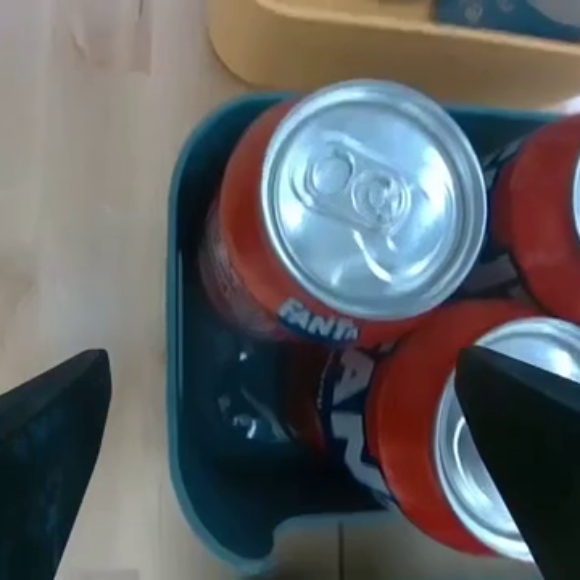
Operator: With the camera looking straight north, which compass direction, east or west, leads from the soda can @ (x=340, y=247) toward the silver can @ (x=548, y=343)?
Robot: east
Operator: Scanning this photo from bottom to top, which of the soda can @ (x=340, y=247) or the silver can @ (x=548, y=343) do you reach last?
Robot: the soda can
